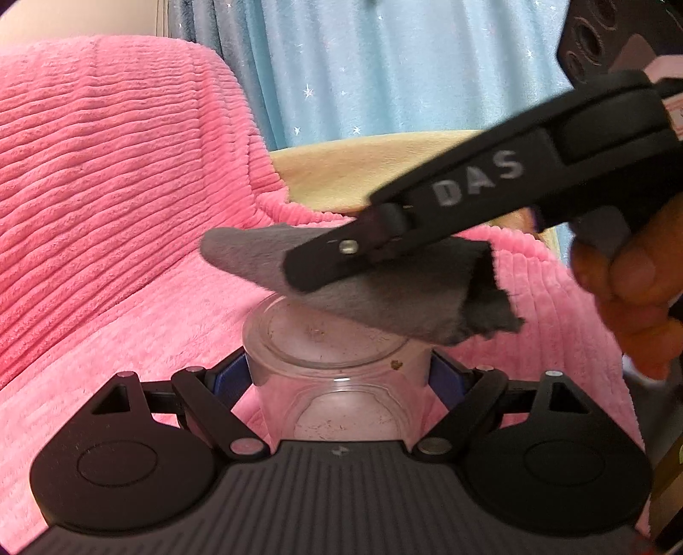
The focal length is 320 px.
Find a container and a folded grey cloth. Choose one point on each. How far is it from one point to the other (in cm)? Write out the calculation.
Container: pixel (337, 363), depth ≈ 10.0 cm
Folded grey cloth: pixel (384, 290), depth ≈ 10.5 cm
Gap across the image ≈ 2.8 cm
Depth gap = 10.5 − 10.0 = 0.5 cm
Total distance = √(gap across the image² + depth gap²) = √(2.8² + 0.5²) = 2.8 cm
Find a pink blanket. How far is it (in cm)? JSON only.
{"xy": [106, 213], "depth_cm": 28.5}
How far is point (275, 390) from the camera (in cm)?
10.3
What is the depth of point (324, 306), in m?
0.115
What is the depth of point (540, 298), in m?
0.237
